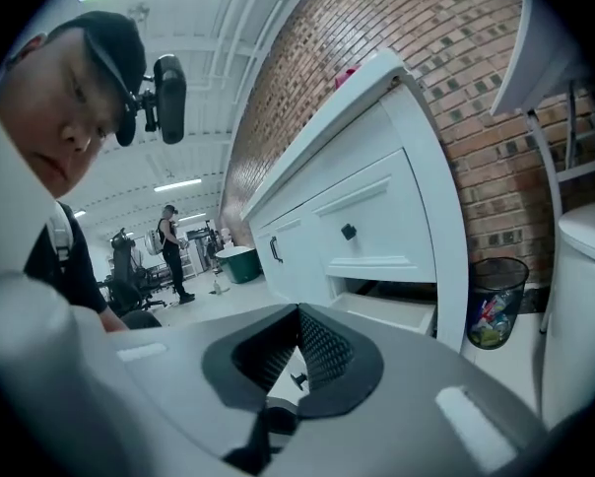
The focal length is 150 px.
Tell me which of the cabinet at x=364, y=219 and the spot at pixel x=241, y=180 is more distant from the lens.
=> spot at pixel x=241, y=180
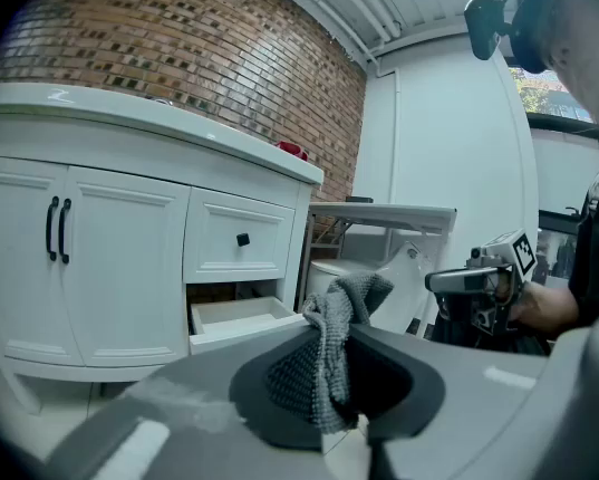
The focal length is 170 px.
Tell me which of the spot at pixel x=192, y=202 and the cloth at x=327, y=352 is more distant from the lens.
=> spot at pixel x=192, y=202
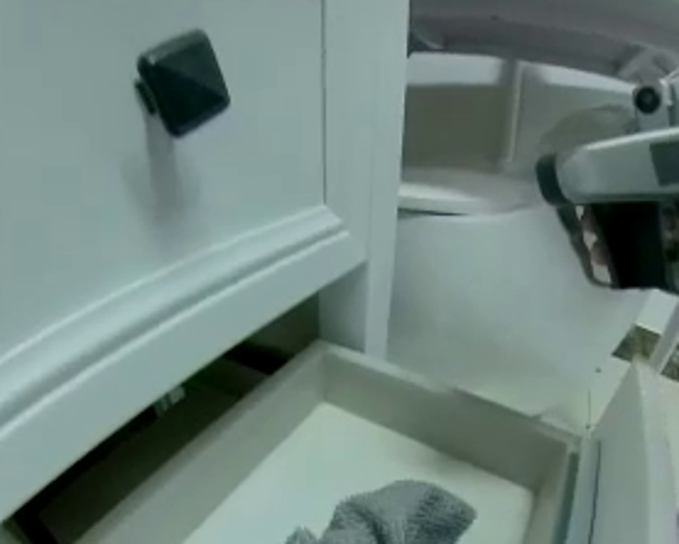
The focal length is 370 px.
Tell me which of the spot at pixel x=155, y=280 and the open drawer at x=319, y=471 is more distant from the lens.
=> open drawer at x=319, y=471
